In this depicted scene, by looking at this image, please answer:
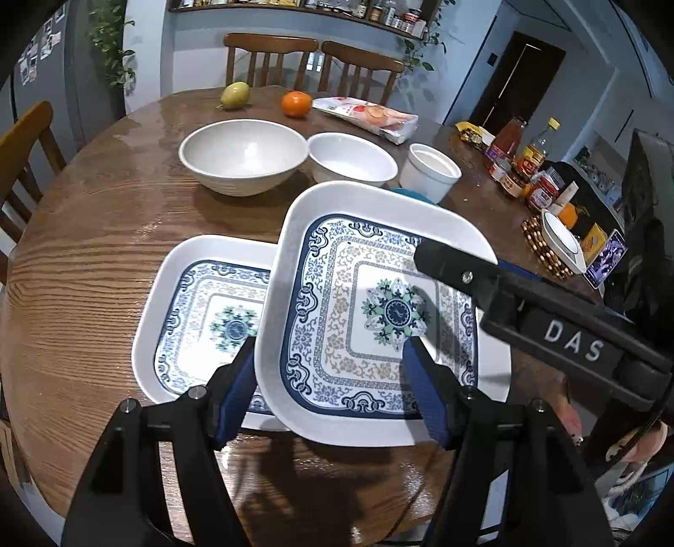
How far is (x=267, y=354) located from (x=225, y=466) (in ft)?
0.330

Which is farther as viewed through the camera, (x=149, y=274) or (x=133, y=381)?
(x=149, y=274)

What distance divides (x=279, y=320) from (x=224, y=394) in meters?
0.050

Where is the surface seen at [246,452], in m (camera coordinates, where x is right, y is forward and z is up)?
(-0.060, 0.132, -0.116)

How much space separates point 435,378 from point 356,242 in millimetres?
96

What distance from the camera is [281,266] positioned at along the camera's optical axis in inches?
4.97

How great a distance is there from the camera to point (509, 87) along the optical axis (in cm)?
208.7

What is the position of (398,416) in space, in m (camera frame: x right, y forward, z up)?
(0.032, 0.121, -0.076)

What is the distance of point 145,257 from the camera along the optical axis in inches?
7.48

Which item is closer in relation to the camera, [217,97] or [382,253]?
[382,253]

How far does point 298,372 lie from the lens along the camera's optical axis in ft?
0.386

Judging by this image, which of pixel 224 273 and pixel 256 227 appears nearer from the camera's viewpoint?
pixel 224 273

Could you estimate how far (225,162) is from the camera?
0.268 meters

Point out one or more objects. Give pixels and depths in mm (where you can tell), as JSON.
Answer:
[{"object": "large bowl", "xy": [244, 156], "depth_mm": 281}, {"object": "patterned plate", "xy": [379, 312], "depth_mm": 143}, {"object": "table", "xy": [84, 269]}]

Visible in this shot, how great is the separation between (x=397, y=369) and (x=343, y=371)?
0.030 metres

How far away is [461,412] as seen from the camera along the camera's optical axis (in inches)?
2.66

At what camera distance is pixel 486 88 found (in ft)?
7.430

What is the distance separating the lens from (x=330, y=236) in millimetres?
154
